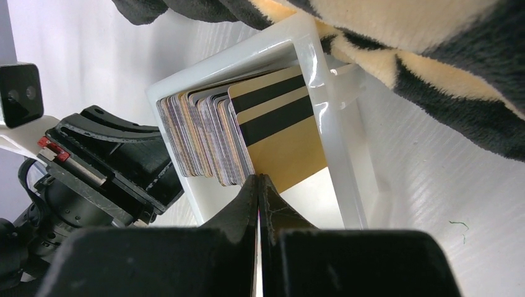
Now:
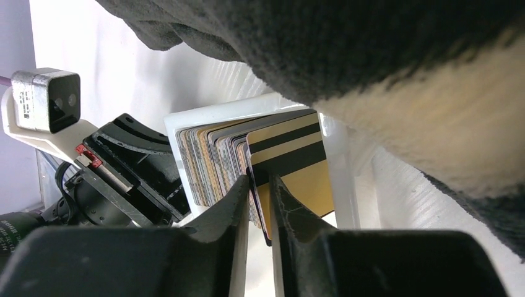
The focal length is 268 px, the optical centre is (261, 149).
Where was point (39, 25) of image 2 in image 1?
[18, 27]
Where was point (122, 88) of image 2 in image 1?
[107, 80]
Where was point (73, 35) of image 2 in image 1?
[53, 32]
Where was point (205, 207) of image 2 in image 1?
[196, 178]
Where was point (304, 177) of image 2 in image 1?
[296, 129]
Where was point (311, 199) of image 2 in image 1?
[305, 151]
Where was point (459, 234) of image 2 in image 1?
on the gripper
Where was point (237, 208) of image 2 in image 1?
on the gripper
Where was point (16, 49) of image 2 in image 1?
out of view
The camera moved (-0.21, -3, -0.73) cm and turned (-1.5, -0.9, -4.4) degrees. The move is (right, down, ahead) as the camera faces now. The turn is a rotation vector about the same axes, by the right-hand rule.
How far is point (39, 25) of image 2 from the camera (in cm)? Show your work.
In image 1: (18, 27)
Lens distortion: small
Without the rotation = (18, 27) rotated by (1.5, 0.9, 4.4) degrees = (33, 2)
Shift in y = 2 − 25 = -23 px
Pixels from centre = 2 − 149 = -147 px
Depth = (focal length × move down − pixels from centre × move ahead) ÷ shift = (268 × (-3) − (-147) × (-0.73)) ÷ (-23) = (-804 − 107.31) ÷ (-23) = -911.31 ÷ (-23) = 39.6 cm
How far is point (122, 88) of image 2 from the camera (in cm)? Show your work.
In image 1: (107, 80)
Lens distortion: small
Without the rotation = (107, 80) rotated by (1.5, 0.9, 4.4) degrees = (117, 62)
Shift in y = 62 − 88 = -26 px
Pixels from centre = 62 − 149 = -87 px
Depth = (focal length × move down − pixels from centre × move ahead) ÷ shift = (268 × (-3) − (-87) × (-0.73)) ÷ (-26) = (-804 − 63.51) ÷ (-26) = -867.51 ÷ (-26) = 33.4 cm
